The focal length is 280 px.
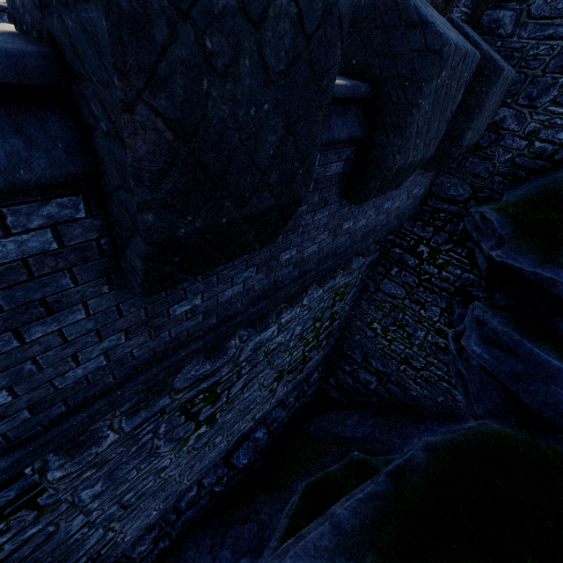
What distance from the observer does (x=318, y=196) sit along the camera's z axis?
11.4 ft

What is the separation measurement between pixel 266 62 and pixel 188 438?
22.1 feet

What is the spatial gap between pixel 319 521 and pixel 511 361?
3.64m

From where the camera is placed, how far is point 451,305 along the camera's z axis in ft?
27.7

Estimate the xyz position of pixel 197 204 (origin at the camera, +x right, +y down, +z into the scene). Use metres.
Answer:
(-0.46, -0.42, 1.53)

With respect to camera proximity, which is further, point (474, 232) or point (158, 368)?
point (474, 232)

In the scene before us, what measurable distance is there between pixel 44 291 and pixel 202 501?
32.1ft

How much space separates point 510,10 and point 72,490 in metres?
11.1

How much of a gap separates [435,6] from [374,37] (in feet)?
58.8

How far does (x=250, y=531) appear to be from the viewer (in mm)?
8305

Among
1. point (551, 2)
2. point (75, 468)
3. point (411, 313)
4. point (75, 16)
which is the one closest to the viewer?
point (75, 16)

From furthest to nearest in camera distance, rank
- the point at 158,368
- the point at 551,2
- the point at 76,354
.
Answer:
the point at 551,2 → the point at 158,368 → the point at 76,354

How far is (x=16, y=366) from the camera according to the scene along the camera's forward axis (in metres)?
1.83

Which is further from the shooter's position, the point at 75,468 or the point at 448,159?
the point at 448,159

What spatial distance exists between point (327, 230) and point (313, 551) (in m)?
3.75

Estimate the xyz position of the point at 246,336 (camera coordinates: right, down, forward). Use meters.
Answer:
(-0.66, 1.05, 5.37)

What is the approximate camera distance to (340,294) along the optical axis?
868 cm

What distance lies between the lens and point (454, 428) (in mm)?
4148

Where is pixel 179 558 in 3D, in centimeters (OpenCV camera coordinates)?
(-301, 812, 827)

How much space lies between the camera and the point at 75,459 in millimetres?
3623

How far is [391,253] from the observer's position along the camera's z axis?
907 centimetres

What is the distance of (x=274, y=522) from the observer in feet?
27.3

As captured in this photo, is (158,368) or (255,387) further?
(255,387)
